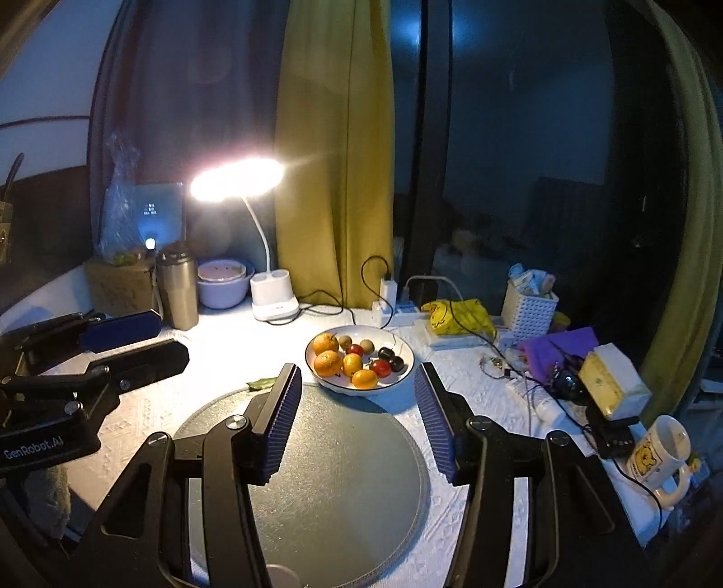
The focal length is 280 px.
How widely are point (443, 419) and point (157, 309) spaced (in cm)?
55.4

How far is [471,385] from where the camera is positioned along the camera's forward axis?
0.416 m

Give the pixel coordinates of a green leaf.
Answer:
(262, 383)

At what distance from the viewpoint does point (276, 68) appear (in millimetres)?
428

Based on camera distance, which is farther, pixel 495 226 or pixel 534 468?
pixel 495 226

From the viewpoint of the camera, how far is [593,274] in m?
0.713

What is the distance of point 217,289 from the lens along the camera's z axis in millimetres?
532

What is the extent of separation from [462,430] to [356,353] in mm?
389

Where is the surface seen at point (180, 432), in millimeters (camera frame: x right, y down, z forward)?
(-232, 179, 278)

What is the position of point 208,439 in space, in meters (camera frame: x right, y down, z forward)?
(-0.044, 0.043, 0.066)

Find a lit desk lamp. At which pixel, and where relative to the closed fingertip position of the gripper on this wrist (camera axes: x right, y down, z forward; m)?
(271,299), offset (-0.191, -0.029, 0.469)

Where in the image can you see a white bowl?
(402, 376)

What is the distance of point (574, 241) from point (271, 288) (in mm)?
879

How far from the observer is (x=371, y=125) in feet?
1.488

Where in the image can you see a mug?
(660, 455)

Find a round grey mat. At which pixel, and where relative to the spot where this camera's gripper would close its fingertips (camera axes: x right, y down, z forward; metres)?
[335, 475], offset (-0.026, 0.165, 0.136)

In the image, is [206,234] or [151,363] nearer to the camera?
[151,363]

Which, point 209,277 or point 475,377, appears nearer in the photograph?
point 475,377

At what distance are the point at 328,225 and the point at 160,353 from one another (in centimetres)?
48.2

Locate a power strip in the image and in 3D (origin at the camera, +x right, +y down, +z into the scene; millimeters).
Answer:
(393, 303), at (78, 17, 596)

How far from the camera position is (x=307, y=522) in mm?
207

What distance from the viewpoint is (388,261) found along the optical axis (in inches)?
23.19

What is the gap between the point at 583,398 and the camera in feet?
1.090
